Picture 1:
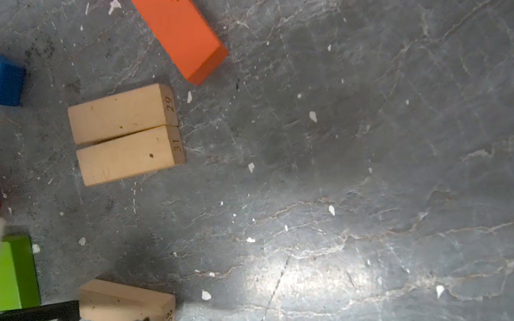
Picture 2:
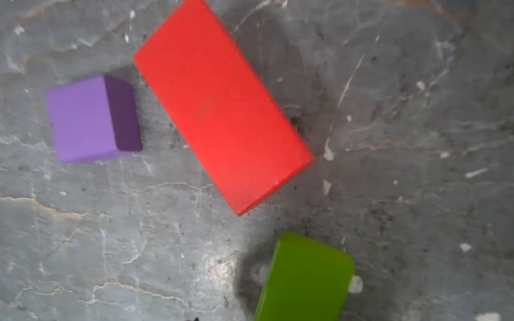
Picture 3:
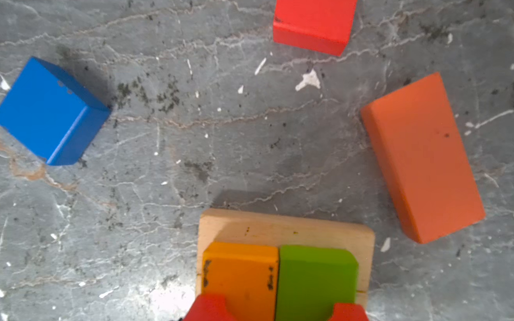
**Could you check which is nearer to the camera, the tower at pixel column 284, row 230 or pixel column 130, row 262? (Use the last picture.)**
The tower at pixel column 284, row 230.

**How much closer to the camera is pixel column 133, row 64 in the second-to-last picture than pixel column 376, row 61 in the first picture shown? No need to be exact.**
1 inch.

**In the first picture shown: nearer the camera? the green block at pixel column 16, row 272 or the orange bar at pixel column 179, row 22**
The orange bar.

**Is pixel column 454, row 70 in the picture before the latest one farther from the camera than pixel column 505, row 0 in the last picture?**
No.

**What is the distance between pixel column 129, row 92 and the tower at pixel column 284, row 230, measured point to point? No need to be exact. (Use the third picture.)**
4 inches.

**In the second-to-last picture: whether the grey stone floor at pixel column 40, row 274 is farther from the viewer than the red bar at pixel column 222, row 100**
Yes.

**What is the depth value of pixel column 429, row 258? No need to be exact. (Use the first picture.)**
6 inches.

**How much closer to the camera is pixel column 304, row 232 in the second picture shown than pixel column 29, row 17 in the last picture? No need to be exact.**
1 inch.

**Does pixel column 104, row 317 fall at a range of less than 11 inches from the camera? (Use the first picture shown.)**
Yes.

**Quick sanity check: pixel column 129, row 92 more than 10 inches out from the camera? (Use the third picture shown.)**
No.

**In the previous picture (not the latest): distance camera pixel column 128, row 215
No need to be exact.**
5 inches.

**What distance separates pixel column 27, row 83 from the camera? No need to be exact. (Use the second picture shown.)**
6 inches.

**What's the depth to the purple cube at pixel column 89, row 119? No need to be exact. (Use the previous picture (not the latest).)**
5 inches.

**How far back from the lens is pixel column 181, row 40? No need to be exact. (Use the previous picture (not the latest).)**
3 inches.

